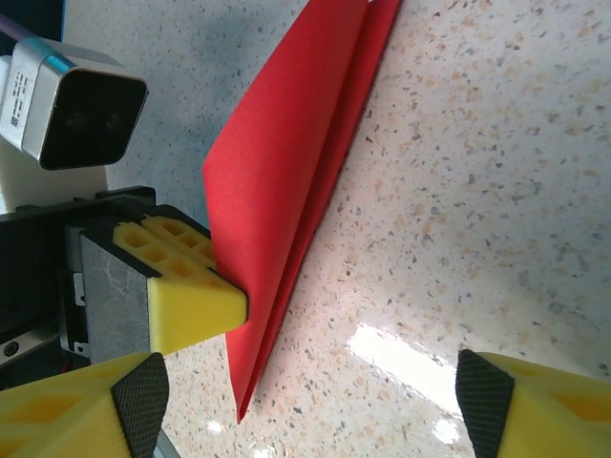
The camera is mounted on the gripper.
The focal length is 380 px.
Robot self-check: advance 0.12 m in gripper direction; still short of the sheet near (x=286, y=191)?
no

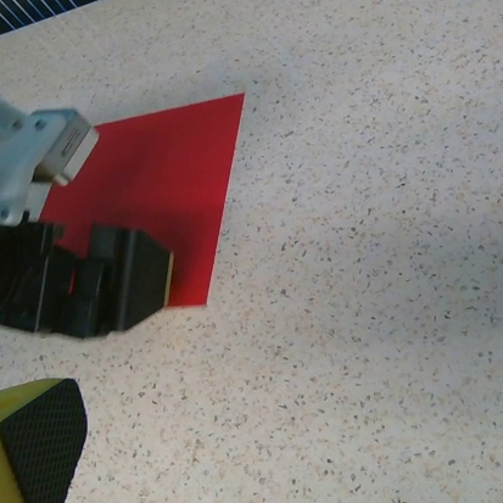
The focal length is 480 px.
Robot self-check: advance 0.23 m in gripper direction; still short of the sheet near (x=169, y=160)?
yes

